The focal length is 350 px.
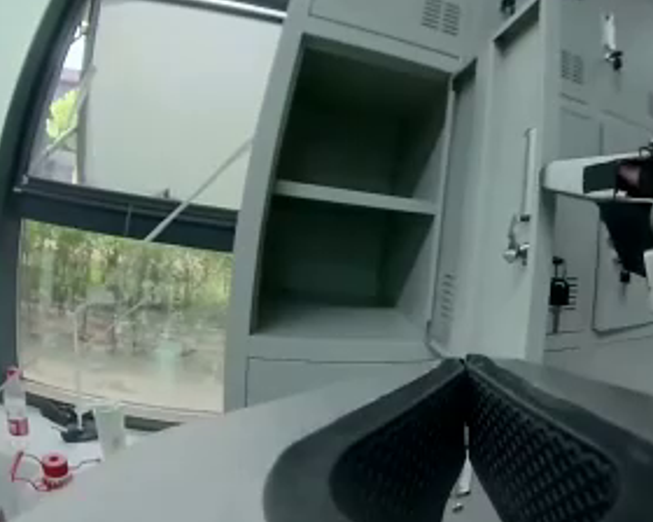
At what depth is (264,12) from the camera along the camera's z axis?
43.92 inches

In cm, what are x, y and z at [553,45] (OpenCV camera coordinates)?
(19.6, -19.5, 23.2)

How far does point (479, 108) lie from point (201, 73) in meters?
1.116

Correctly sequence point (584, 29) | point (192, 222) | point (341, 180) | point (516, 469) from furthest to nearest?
1. point (192, 222)
2. point (341, 180)
3. point (584, 29)
4. point (516, 469)

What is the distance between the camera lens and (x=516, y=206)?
295 mm

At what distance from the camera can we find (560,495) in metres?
0.062

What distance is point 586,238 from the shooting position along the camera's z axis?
1.670 ft

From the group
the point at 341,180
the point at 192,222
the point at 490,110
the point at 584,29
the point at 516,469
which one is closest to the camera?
the point at 516,469

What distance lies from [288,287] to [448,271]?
1.584 ft

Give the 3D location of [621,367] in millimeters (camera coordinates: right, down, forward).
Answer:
(557, 248, 543)

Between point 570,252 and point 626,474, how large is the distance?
0.591 metres

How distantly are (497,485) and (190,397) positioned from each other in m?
1.378

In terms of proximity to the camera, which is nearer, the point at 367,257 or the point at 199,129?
the point at 367,257

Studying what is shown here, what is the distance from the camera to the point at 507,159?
1.052ft

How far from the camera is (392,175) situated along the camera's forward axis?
855 millimetres

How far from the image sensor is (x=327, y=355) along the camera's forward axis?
1.596 ft

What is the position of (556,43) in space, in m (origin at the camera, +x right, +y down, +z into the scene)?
(0.200, -0.198, 0.232)

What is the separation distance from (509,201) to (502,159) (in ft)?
0.177

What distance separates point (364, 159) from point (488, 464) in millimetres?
823

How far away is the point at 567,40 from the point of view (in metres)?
0.477

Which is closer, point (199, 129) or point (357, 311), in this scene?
point (357, 311)

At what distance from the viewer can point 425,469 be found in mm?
90

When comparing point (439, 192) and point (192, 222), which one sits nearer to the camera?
point (439, 192)
